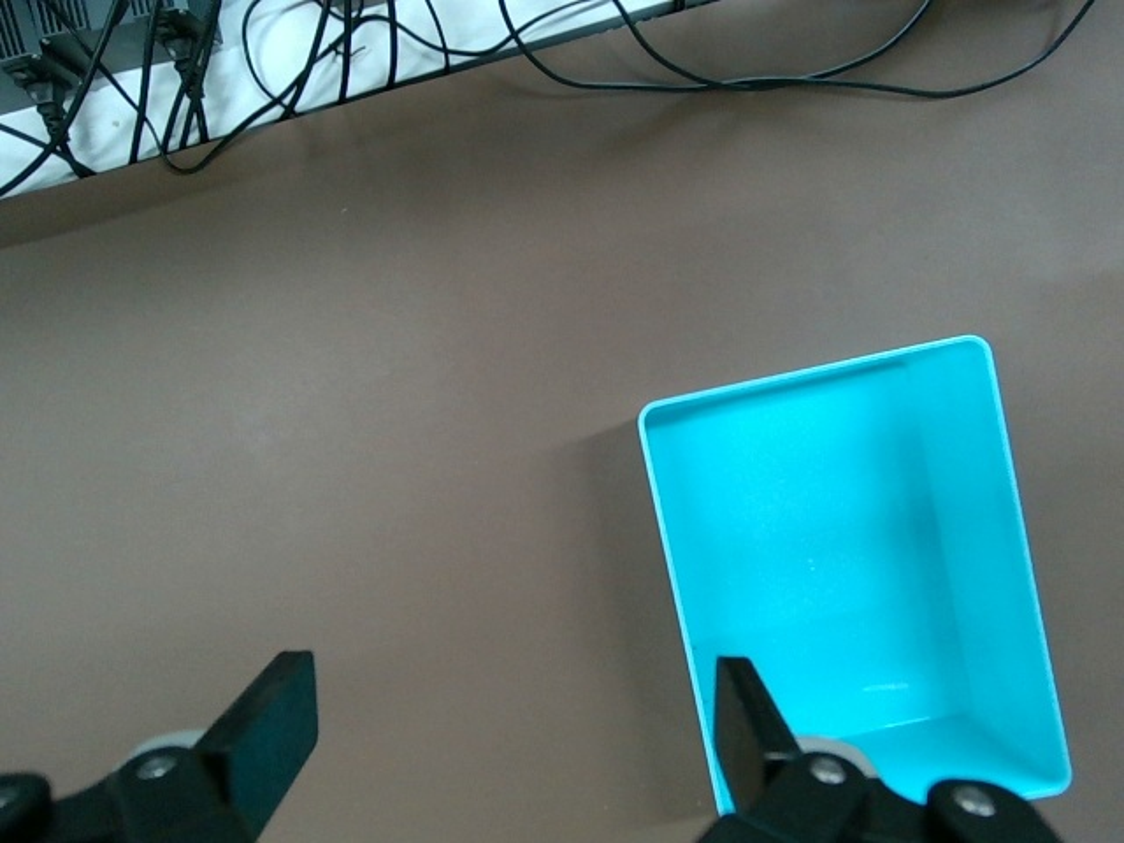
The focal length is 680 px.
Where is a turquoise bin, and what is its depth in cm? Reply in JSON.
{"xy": [840, 517], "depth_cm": 55.6}
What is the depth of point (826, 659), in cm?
55.9
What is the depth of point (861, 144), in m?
0.555
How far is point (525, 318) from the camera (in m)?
0.568
